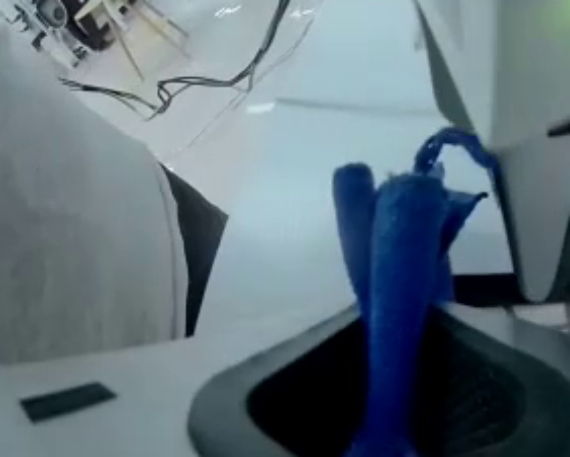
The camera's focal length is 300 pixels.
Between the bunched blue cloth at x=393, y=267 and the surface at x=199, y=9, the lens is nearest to the bunched blue cloth at x=393, y=267.
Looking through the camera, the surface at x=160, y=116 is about 204.7 cm away.
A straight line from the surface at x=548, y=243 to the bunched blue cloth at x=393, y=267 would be 6.6 cm long.
